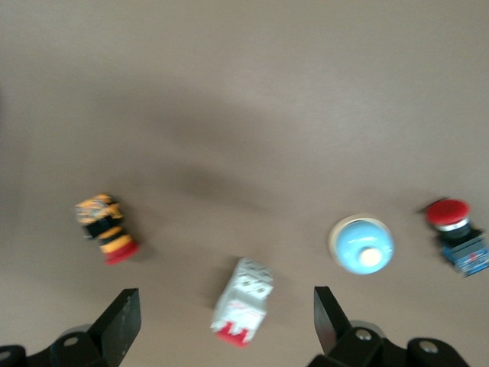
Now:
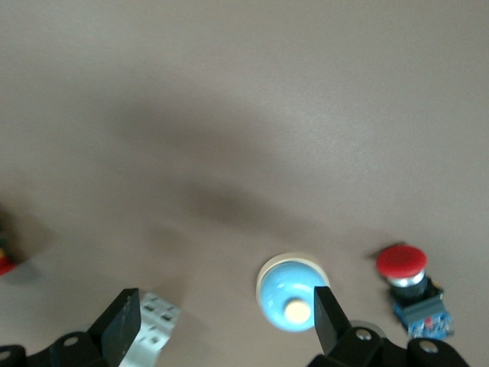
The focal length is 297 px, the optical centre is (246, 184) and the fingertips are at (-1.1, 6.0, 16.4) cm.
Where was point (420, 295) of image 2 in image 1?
[465, 236]
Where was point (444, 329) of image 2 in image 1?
[486, 261]
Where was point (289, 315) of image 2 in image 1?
[364, 260]
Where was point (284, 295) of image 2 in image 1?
[357, 247]
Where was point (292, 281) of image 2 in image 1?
[361, 236]
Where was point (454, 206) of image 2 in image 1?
[487, 163]
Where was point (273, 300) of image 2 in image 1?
[348, 252]
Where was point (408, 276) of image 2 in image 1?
[453, 223]
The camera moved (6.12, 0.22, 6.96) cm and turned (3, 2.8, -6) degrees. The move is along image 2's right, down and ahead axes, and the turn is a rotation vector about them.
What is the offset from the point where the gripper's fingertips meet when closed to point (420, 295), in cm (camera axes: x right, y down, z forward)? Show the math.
Same point in image 1: (465, 236)
Lens distortion: small
Corrected for the turn = (465, 236) rotated by (-3, -2.8, 6) degrees = (439, 272)
Disparity in y = 272 - 295 = -23 px
Pixels from centre = 272 - 184 = 88 px
Depth = (focal length × move down - pixels from centre × move ahead) / disparity = (297 × 0.22 - 88 × 6.96) / (-23) = (65.34 - 612.48) / (-23) = -547.14 / (-23) = 23.8 cm
Right of the camera ≈ 14.2 cm
Down from the camera ≈ 9.0 cm
Offset = (right, down, depth) - fingertips = (14.2, 9.0, 23.8) - (-1.1, 6.0, 16.4) = (15.3, 3.0, 7.4) cm
If I closed now, would that point be between the fingertips? no
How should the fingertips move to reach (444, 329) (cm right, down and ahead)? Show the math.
Same point in image 1: (486, 261)
Lens distortion: small
Corrected for the turn = (486, 261) rotated by (-3, -2.8, 6) degrees = (457, 298)
Disparity in y = 298 - 329 = -31 px
Pixels from centre = 298 - 184 = 114 px
Depth = (focal length × move down - pixels from centre × move ahead) / disparity = (297 × 0.22 - 114 × 6.96) / (-31) = (65.34 - 793.44) / (-31) = -728.1 / (-31) = 23.5 cm
Right of the camera ≈ 15.9 cm
Down from the camera ≈ 11.6 cm
Offset = (right, down, depth) - fingertips = (15.9, 11.6, 23.5) - (-1.1, 6.0, 16.4) = (17.0, 5.6, 7.1) cm
If I closed now, would that point be between the fingertips? no
